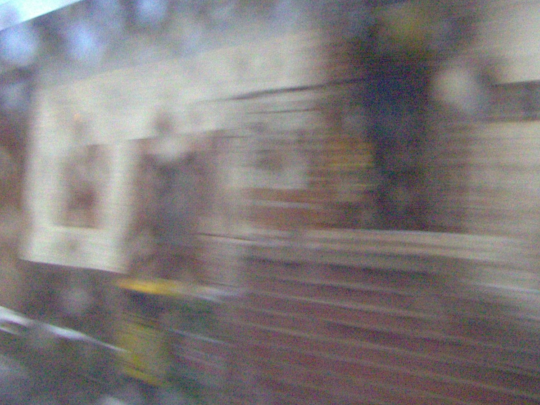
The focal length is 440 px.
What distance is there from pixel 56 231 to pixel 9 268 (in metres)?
1.19

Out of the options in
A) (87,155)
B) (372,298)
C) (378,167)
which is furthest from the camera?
(87,155)

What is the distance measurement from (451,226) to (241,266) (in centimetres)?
178

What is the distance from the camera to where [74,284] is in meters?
5.10

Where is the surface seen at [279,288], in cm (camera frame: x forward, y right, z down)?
(240, 5, 45)

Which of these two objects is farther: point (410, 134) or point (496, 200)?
point (410, 134)

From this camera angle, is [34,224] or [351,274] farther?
[34,224]

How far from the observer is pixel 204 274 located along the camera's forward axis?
162 inches

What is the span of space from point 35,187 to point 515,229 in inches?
212

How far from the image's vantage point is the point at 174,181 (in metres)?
4.83

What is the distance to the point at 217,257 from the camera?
4.14m

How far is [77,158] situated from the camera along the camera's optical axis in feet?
17.4

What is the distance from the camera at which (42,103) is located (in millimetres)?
5795

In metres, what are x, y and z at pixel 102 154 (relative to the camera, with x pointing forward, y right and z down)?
(5.13, -1.96, -0.54)

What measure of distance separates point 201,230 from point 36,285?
9.21 feet

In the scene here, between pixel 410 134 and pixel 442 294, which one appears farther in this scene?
pixel 410 134

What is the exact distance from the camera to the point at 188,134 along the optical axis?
14.8 feet

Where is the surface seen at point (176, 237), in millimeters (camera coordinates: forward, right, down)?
(4844, -1034, 368)

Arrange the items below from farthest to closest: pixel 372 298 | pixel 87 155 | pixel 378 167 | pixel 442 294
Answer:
pixel 87 155 > pixel 378 167 > pixel 372 298 > pixel 442 294

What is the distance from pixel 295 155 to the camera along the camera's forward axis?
285cm

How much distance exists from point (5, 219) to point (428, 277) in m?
6.03

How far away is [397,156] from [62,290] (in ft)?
13.4

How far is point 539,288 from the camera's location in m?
2.94
